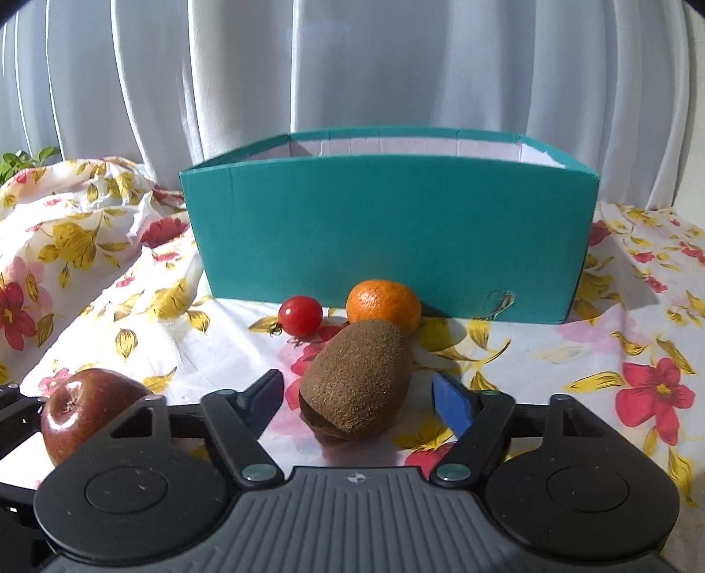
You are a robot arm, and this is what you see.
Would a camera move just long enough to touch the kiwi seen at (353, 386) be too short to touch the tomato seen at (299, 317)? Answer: Yes.
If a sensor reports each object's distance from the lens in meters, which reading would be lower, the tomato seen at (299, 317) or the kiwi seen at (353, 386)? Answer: The kiwi.
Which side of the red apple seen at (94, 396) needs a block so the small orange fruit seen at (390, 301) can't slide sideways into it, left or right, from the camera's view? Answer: Right.
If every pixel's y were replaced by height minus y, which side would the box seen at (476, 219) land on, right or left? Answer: Right.
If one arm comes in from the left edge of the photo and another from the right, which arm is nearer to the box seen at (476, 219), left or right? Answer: Right.
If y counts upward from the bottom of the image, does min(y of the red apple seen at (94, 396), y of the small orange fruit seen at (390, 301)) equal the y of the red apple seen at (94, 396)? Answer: Yes.
